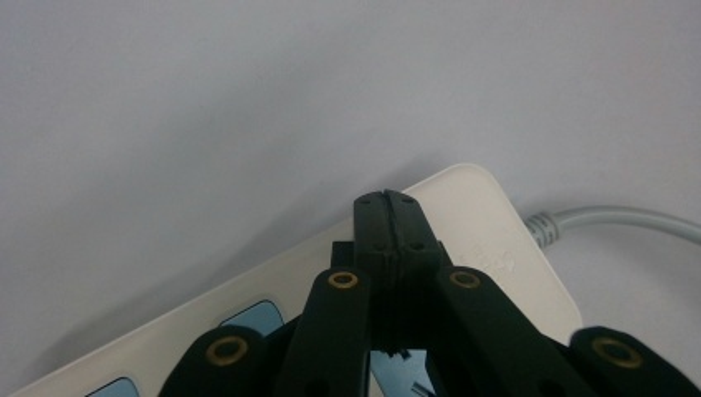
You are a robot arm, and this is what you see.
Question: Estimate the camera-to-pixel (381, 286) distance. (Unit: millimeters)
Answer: 79

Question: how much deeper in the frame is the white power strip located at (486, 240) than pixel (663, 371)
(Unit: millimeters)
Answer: 66

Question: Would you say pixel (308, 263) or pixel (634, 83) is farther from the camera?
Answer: pixel (634, 83)

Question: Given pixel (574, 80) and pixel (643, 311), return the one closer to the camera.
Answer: pixel (643, 311)

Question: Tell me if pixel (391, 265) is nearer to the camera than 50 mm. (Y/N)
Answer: N

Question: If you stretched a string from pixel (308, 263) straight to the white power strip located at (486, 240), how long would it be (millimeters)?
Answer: 58

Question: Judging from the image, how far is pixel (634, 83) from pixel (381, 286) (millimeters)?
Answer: 180

